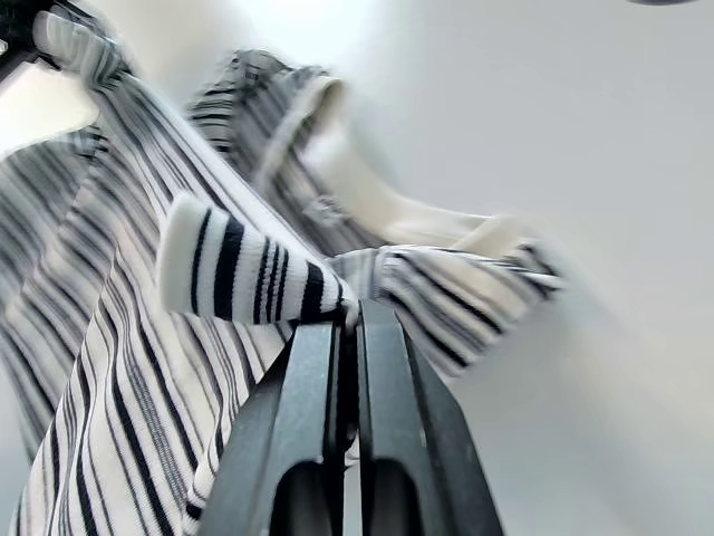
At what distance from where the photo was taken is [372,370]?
64 mm

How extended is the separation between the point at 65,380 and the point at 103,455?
0.066 meters

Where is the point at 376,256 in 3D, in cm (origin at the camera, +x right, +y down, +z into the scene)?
(0.9, -1.3, 13.4)

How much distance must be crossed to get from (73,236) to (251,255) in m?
0.214

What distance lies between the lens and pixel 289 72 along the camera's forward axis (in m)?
0.213

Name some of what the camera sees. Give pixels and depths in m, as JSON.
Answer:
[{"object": "hem", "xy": [250, 274], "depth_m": 0.075}]

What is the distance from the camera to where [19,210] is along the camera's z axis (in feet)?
0.784

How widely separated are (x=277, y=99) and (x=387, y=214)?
4.51 inches

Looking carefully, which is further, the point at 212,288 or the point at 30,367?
the point at 30,367

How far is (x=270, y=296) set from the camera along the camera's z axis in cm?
7.6

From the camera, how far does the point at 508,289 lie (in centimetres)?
11.5

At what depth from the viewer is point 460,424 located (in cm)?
6.0

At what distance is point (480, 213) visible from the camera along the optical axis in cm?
15.2

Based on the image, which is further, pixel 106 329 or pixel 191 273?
pixel 106 329

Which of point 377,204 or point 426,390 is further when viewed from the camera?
point 377,204

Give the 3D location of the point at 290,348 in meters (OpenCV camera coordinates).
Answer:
(-0.013, 0.013, 0.070)

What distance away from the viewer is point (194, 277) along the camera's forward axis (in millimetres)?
75

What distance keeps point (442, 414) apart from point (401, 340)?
0.016 metres
